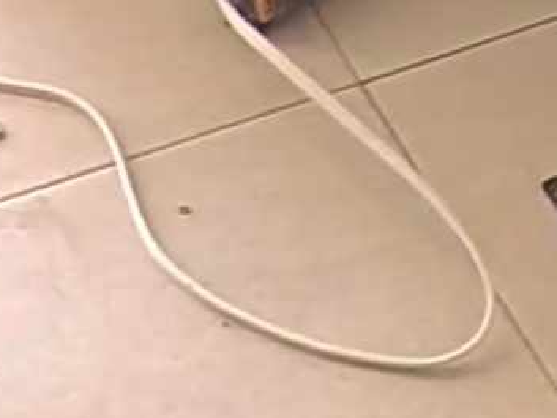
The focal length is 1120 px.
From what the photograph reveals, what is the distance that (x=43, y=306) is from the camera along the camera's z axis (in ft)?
1.923

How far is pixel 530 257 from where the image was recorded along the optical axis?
1.905 ft

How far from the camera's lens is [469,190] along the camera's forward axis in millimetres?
607

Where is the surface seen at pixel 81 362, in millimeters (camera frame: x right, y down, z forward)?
(-98, 76, 562)

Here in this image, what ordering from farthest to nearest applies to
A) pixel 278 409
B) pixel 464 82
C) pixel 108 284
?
pixel 464 82
pixel 108 284
pixel 278 409

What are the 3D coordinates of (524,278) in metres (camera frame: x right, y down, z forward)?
(0.127, 0.036, 0.572)

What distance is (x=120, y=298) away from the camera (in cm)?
58.1

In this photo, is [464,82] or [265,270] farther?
[464,82]

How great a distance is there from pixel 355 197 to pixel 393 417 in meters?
0.132

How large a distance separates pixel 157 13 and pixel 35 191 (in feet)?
0.481

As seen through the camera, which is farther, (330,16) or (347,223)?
(330,16)

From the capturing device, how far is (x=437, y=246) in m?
0.581

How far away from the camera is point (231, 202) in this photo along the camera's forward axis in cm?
61.0

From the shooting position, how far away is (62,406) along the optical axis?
0.545 m

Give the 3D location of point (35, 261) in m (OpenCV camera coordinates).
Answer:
(-0.130, 0.028, 0.608)

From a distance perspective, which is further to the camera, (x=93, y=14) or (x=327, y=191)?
(x=93, y=14)

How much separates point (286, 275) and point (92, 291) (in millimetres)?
103

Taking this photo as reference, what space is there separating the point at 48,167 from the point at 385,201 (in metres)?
0.191

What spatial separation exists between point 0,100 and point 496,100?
11.42 inches

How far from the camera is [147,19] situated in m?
0.701

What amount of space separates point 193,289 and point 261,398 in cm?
7.1

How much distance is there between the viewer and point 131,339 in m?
0.564

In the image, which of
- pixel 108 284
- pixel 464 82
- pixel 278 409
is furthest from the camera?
pixel 464 82
